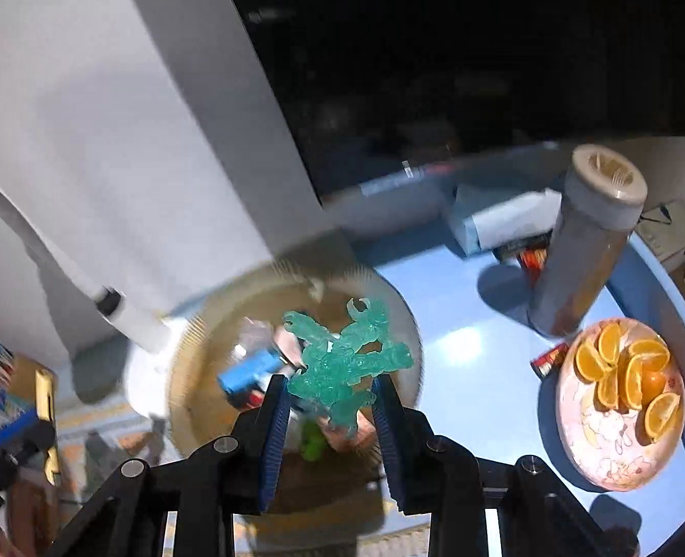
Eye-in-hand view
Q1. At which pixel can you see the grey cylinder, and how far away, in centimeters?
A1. 585,252, 19.4 centimeters

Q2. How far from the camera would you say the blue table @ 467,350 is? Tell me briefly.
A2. 31.2 centimeters or so.

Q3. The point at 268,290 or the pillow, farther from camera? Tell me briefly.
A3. This image doesn't seem to have a pillow in it.

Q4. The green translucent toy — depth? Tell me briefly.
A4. Around 10.9 centimeters.

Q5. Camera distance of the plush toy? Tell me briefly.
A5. I'd need a view that shows the plush toy, and this one doesn't.

